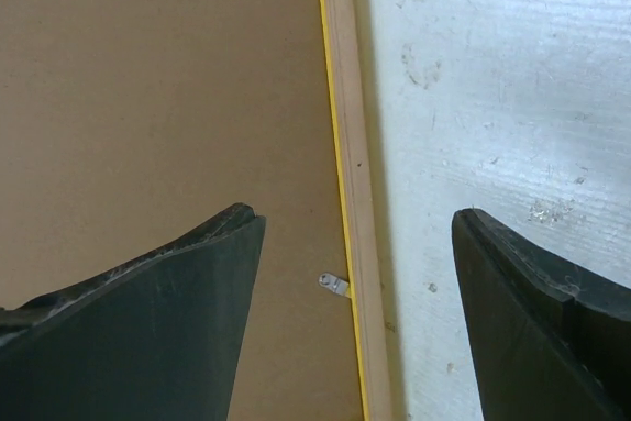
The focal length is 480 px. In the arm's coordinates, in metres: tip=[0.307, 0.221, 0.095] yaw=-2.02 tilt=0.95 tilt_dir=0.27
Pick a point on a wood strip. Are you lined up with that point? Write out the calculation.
Wood strip: at (369, 278)
Where the gripper would land if lowered straight down: (483, 169)
Gap right in the picture: about -0.063 m
Gap up in the picture: about -0.072 m
Picture right, in the arm's axes = (cos(yaw), sin(yaw)) = (cos(-2.02), sin(-2.02)) = (-0.434, -0.901)
Picture up, in the arm's axes = (-sin(yaw), cos(yaw)) = (0.901, -0.434)
Move = gap right * picture right + gap up * picture up = -0.063 * (-0.434, -0.901) + (-0.072) * (0.901, -0.434) = (-0.038, 0.088) m
Target = tip + move = (0.307, 0.221) + (-0.038, 0.088) = (0.269, 0.309) m
Length of the move = sqrt((-0.038)^2 + 0.088^2) = 0.096 m
Lined up (within 0.02 m)? 0.096 >= 0.02, so no
